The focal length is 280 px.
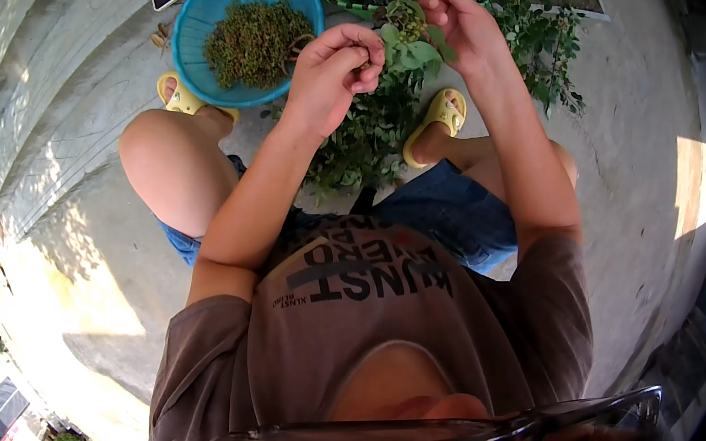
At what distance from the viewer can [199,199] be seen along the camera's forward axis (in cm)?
32.3

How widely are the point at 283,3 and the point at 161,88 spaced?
37.3 centimetres

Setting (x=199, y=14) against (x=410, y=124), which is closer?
(x=199, y=14)

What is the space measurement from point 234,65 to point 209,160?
0.36m

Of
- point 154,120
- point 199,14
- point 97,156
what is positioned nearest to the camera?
point 154,120

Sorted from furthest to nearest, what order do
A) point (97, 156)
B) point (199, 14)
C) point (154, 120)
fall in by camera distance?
point (97, 156) > point (199, 14) > point (154, 120)

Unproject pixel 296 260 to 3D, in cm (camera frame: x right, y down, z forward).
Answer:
(-6.1, 4.4, 30.2)

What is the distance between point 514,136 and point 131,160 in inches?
17.24

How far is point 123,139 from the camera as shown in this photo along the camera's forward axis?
248 mm

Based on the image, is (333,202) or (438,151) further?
(333,202)

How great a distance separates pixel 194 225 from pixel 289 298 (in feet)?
0.63

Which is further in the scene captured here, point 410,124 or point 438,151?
point 410,124

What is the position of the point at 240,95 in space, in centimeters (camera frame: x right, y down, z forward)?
(-25.2, -28.9, 56.5)

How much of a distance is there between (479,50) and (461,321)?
258mm

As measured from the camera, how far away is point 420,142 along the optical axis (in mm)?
739

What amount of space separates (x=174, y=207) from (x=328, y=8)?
53.1 cm

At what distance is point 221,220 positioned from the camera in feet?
0.99

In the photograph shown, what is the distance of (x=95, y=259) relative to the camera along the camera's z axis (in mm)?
990

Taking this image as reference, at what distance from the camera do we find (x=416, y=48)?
0.25 metres

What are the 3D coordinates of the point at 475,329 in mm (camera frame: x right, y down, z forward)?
(116, 100, 232)

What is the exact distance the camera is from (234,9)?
0.50 metres

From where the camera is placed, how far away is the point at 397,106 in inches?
27.83

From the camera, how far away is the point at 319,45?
0.22 meters
